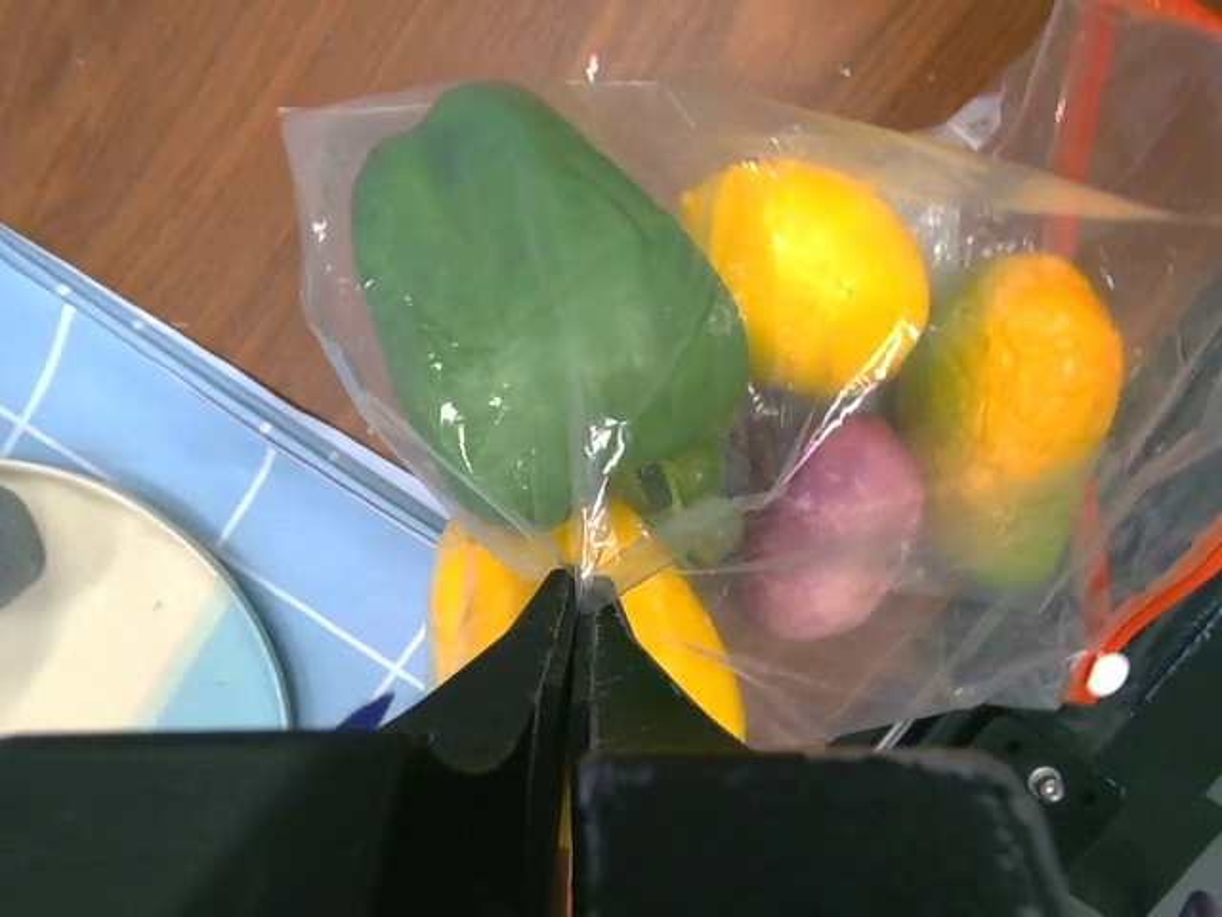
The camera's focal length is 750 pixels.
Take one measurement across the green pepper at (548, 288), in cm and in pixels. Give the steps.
Physical size: about 7.5 cm
Endpoints: (383, 352), (686, 235)
Apparent size = sqrt((686 - 383)^2 + (352 - 235)^2) = 325 px
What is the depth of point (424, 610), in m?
0.285
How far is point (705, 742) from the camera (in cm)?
7.4
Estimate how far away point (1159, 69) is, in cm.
25.9
